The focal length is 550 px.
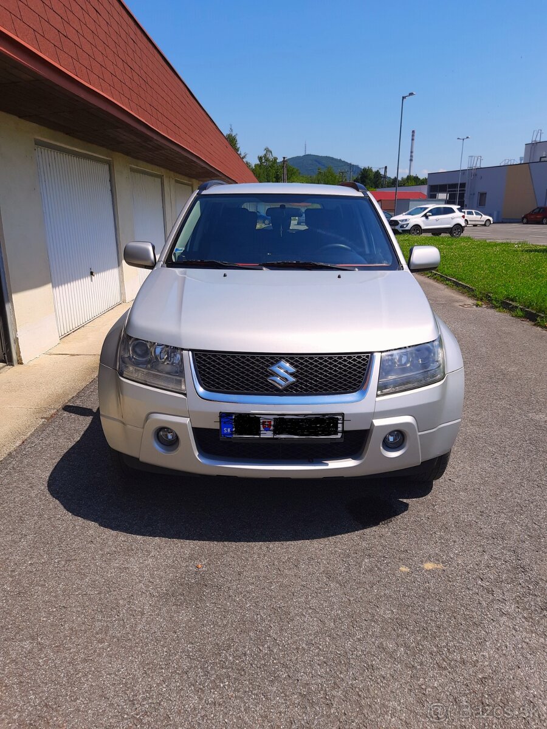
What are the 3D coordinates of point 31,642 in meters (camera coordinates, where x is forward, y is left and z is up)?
(2.20, 0.97, -1.11)

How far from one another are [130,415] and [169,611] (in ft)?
3.19

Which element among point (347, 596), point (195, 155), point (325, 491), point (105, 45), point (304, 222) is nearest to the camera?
point (347, 596)

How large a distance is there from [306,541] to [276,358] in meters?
1.00

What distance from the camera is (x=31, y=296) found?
247 inches

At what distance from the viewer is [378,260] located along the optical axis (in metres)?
3.88

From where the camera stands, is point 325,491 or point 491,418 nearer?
point 325,491

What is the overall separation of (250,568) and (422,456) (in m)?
1.05

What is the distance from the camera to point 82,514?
124 inches

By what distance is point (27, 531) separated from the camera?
2967 mm

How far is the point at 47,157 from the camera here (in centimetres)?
711

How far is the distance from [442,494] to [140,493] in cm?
187

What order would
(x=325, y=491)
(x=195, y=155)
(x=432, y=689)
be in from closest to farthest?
(x=432, y=689) → (x=325, y=491) → (x=195, y=155)

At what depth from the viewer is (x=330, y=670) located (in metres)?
2.08

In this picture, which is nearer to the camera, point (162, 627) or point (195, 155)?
point (162, 627)

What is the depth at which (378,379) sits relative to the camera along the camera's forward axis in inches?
108

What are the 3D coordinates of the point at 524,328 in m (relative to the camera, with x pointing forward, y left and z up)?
(8.44, -3.84, 0.55)

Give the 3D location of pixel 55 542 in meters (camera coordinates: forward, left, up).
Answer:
(2.87, 1.14, -0.93)

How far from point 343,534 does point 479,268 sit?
14.0 m

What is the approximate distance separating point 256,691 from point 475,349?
5.96 m

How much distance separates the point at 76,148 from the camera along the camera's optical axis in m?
7.82

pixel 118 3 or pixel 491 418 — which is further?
pixel 118 3

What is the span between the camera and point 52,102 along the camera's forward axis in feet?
17.6
